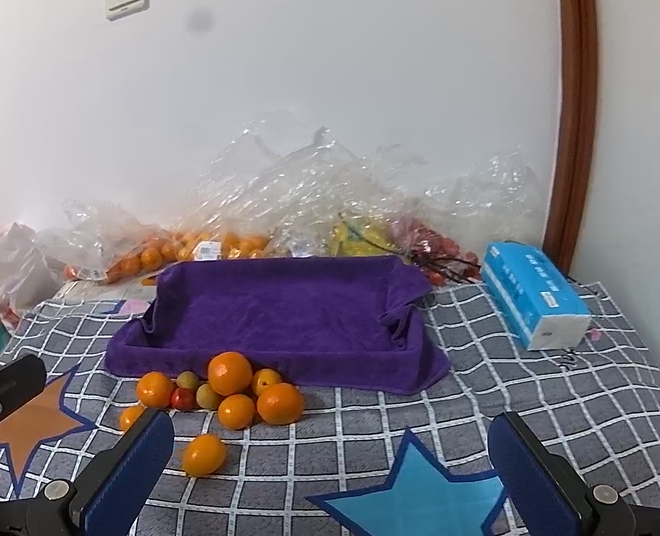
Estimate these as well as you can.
Which sits closer to the camera, the spot at <187, 453> or the spot at <391, 32>, in this frame?
spot at <187, 453>

distance camera the spot at <232, 281>
[inches] Digits only.
21.0

the depth at the spot at <294, 208>? [inches] Digits only.
22.7

how about the spot at <187, 288>, is it farther than 8.6 inches from the camera
Yes.

Please report the distance between the lens and the spot at <104, 94>. [inches] Digits only.
21.7

distance the spot at <391, 32> and the spot at <187, 288>
[inches] Digits only.
20.6

Check: the spot at <104, 279> nearer than 54 inches to camera?
Yes.

